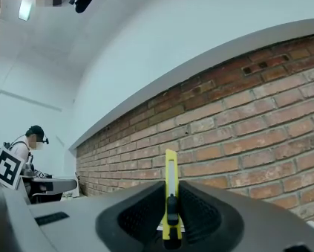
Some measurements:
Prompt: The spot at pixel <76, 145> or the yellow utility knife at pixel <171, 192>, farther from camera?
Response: The spot at pixel <76, 145>.

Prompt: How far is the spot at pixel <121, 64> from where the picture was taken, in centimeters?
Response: Roughly 81.1 centimeters.

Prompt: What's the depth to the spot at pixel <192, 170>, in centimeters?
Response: Roughly 42.8 centimeters.

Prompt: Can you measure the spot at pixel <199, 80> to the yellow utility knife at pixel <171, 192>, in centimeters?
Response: Roughly 52.4 centimeters.

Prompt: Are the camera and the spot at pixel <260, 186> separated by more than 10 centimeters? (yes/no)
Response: Yes.

